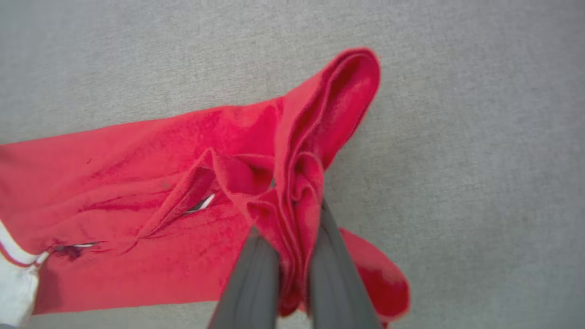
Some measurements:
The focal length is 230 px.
Depth estimate for point x=237, y=144, please.
[1] 4.2 in [2] 13.1 in [3] 6.2 in [4] 9.0 in
3

How far away from the viewer does the garment at x=136, y=183 sit?
[1] 19.4 in [2] 6.6 in [3] 11.3 in
2

How far does point x=185, y=20 lie from the point of view of this shot?
[1] 4.2 in [2] 7.2 in
2

the camera and point x=328, y=45 more than 20 in apart?
[1] No [2] Yes
1

Using depth, how far is point x=62, y=123 from the garment at x=136, y=183?
[1] 2.5 in [2] 4.1 in
2

Estimate the camera's range to point x=414, y=284.
[1] 5.7 in [2] 2.8 in [3] 1.3 in
1

am i right that point x=426, y=132 is further from camera than point x=62, y=123
[1] No [2] Yes
1

